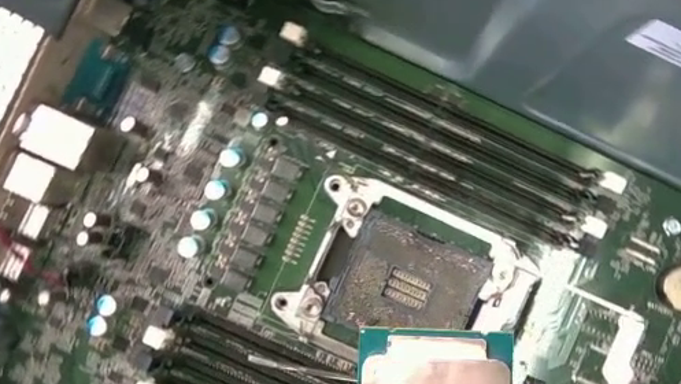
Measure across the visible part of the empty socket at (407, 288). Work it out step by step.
Physical span ≈ 6.1 cm
Opposite edges: (342, 261), (471, 315)
Span in pixels = √((471 - 342)² + (315 - 261)²) = 140 px
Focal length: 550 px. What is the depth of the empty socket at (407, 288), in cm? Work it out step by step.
Distance = focal length × physical span / span in pixels = 550 × 6.1 / 140 = 24.0 cm
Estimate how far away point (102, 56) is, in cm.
22.7
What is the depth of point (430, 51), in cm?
23.1
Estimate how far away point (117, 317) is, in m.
0.23
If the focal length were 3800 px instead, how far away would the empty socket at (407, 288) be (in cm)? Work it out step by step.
Distance = focal length × physical span / span in pixels = 3800 × 6.1 / 140 = 165.6 cm
